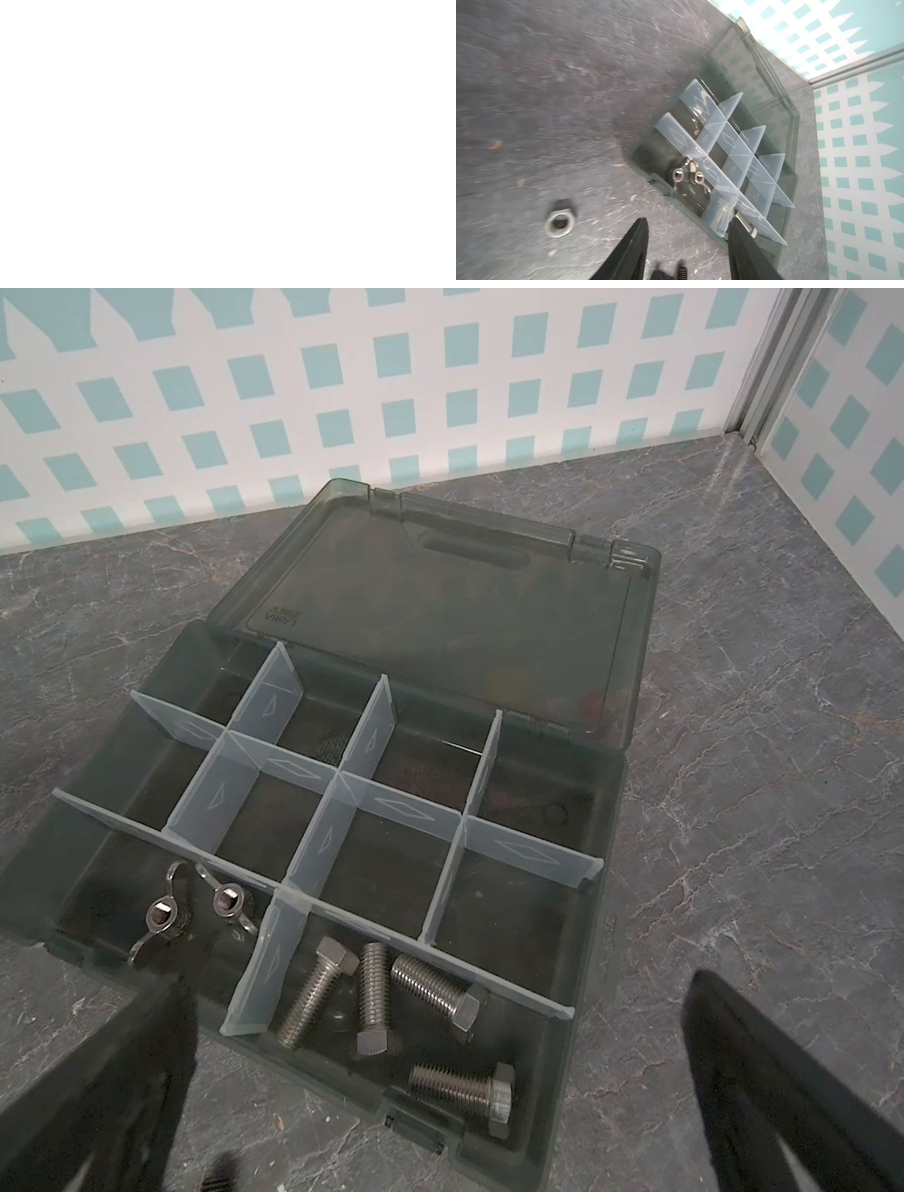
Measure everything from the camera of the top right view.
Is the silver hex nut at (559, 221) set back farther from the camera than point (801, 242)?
no

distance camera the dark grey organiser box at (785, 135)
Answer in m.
0.421 metres

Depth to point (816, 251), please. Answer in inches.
17.0 inches

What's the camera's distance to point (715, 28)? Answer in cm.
33.7 centimetres

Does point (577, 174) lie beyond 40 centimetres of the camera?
no

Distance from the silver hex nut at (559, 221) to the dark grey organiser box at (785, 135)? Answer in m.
0.481 metres

